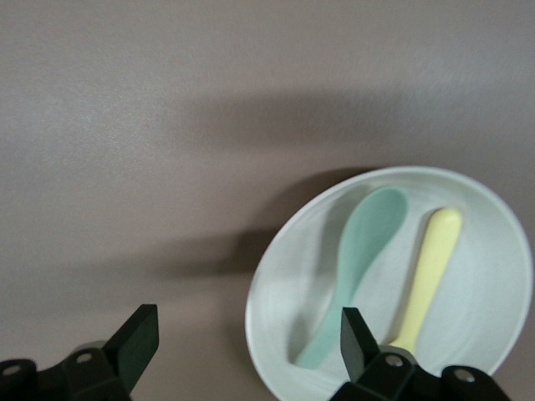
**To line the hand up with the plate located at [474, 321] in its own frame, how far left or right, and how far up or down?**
right: 171mm, then down: 38mm

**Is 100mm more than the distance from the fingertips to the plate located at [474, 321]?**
no

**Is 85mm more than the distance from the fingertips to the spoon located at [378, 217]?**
no

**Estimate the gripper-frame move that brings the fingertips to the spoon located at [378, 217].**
right: 82mm, then up: 48mm, then forward: 56mm

